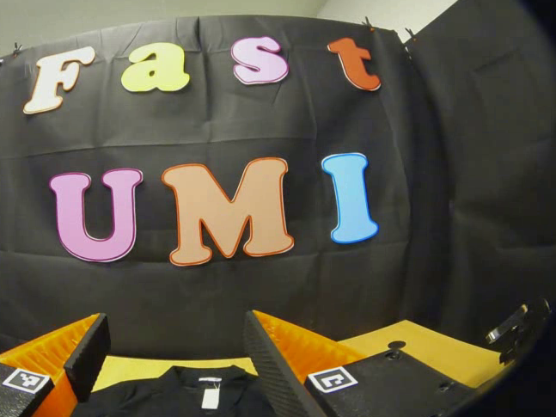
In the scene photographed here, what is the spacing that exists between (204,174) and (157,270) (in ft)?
1.043

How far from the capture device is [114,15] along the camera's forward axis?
59.35 inches

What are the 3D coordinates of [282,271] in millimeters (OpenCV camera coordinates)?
(19, 189, 720)

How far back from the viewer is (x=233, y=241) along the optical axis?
0.698 metres

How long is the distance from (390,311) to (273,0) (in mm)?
2461

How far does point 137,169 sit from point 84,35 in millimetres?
791

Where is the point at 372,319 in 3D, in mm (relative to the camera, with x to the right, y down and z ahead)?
(313, 367, 726)

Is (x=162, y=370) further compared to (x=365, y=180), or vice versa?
(x=365, y=180)

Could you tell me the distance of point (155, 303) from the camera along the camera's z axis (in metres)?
0.633

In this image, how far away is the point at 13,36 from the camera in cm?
111.9

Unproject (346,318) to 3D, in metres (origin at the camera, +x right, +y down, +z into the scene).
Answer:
(0.227, 0.356, 0.728)

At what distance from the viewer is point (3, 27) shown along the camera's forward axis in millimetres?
939

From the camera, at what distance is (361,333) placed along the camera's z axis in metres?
0.729

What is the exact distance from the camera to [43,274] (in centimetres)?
54.9

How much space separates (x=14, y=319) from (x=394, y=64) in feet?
5.165

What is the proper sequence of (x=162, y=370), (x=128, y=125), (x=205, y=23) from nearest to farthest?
1. (x=162, y=370)
2. (x=128, y=125)
3. (x=205, y=23)

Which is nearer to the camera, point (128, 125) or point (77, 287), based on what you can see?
point (77, 287)

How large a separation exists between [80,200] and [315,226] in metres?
0.668

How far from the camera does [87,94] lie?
0.663m

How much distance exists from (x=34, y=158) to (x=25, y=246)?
335 mm

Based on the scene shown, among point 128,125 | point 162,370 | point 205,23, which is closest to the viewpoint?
point 162,370

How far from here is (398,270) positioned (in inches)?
28.94

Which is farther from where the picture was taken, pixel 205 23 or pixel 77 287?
pixel 205 23
